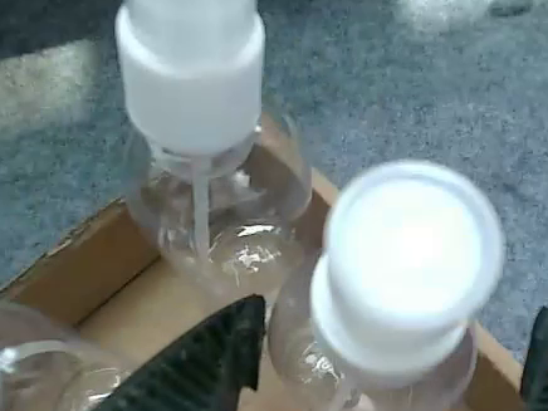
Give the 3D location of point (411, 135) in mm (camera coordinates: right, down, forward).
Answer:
(54, -28, 219)

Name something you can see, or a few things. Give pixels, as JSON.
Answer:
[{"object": "capped bottle", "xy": [405, 252]}]

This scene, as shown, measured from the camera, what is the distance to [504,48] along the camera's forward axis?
0.230 meters

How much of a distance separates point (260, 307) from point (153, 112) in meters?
0.051

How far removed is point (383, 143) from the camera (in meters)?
0.218

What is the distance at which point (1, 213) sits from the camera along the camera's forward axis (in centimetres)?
21.9

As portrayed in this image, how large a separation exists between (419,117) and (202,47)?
156mm

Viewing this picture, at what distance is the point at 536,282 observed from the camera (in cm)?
19.4

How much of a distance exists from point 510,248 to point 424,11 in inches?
4.26

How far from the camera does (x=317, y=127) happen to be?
8.78 inches

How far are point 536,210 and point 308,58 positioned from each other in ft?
0.355

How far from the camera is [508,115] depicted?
21.9 centimetres

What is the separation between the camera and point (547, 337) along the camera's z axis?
10.7 centimetres

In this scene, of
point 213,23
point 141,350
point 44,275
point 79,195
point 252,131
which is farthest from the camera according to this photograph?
point 79,195

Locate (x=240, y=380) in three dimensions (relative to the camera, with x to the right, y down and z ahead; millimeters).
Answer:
(-6, 34, 111)

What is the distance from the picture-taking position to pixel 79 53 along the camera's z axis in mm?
243

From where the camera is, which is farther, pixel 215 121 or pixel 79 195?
pixel 79 195

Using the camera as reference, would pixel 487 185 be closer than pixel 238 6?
No
